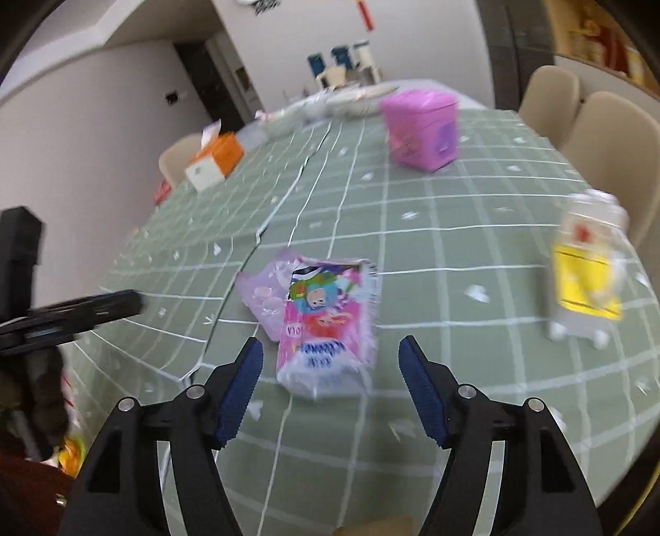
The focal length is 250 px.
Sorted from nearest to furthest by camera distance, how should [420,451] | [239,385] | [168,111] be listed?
[239,385] → [420,451] → [168,111]

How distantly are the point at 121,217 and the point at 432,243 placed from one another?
239.6 centimetres

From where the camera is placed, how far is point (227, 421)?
0.068m

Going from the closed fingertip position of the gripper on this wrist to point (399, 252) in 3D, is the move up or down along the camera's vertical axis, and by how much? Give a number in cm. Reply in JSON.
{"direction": "up", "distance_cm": 5.7}

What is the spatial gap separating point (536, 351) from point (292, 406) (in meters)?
0.164

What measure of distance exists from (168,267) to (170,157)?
3.624 feet

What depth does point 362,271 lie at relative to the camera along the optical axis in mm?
195

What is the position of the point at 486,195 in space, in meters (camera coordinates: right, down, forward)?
(0.162, -0.085, 0.222)

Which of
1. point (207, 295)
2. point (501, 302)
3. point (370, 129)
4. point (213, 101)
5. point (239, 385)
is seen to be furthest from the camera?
point (213, 101)

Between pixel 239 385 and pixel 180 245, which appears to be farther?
pixel 180 245

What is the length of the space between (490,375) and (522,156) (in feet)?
1.024

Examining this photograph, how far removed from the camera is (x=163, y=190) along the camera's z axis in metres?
1.974

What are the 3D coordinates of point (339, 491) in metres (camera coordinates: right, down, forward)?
(0.004, 0.122, 0.107)

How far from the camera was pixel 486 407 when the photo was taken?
6.2cm

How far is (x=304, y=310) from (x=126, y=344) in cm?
27.2

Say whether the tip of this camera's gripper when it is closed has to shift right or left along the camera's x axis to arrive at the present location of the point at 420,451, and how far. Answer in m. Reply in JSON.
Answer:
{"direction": "right", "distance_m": 0.048}

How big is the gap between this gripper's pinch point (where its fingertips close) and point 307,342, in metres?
0.041

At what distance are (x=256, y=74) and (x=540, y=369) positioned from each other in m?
2.201

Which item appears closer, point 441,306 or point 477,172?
point 441,306

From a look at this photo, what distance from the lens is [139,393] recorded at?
0.190 m

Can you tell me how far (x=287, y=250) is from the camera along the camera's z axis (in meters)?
0.256

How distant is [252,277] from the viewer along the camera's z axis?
239mm

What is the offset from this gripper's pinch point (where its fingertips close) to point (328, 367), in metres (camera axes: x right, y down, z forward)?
(-0.003, 0.020, 0.023)

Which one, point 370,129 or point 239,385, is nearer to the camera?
point 239,385

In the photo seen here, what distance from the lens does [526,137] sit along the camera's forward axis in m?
0.283

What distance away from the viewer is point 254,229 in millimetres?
304

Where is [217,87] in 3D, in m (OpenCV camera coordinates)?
(-1.711, -2.833, 2.750)
